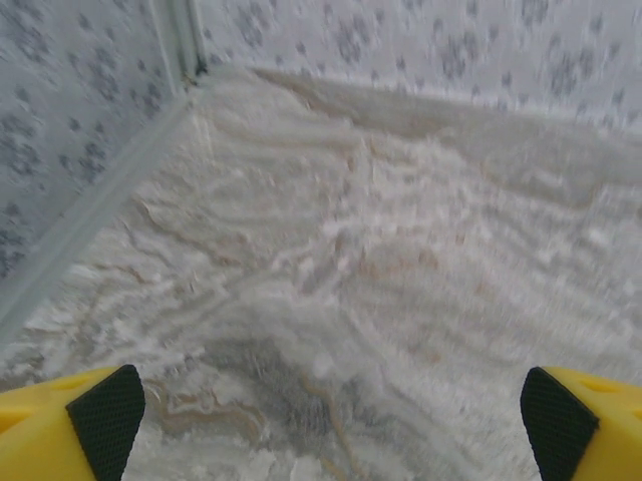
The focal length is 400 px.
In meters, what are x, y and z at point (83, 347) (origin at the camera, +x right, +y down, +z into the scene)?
(-0.142, 0.062, 0.229)

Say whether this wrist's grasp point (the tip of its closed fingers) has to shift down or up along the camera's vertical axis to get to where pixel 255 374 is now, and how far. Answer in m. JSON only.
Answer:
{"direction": "down", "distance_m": 0.041}

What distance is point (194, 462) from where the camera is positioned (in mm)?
194

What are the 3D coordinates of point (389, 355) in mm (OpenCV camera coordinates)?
(38, 68, 234)

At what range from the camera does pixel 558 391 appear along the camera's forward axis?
80 millimetres

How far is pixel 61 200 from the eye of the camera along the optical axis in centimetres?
33.8

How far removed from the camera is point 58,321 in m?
0.239

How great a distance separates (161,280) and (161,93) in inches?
10.87

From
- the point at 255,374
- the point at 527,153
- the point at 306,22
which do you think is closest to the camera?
the point at 255,374

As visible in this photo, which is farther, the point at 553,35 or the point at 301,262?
the point at 553,35

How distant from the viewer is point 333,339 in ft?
0.785

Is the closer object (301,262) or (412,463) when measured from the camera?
(412,463)

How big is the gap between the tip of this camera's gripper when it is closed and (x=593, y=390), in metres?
0.054

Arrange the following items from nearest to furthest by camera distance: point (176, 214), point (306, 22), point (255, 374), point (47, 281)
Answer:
point (255, 374)
point (47, 281)
point (176, 214)
point (306, 22)

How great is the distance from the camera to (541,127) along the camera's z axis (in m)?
0.397

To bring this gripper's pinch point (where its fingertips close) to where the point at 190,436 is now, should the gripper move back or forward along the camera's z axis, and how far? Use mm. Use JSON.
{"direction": "forward", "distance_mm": 109}

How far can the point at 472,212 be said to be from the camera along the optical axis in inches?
12.37

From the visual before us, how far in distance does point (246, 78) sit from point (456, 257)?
11.87 inches

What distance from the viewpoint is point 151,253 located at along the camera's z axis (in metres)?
0.275

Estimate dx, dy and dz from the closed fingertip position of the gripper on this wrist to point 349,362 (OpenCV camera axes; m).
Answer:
(0.013, 0.036, 0.138)

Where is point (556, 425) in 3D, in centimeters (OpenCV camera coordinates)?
(4.8, 3.8, 8.1)

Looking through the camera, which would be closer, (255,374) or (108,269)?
(255,374)

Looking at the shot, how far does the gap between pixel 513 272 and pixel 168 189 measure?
0.270 m

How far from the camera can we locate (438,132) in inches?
15.09

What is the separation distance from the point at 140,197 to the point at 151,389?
15.7 cm

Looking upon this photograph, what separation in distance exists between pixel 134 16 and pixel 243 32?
0.115 m

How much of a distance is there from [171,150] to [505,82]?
0.351 metres
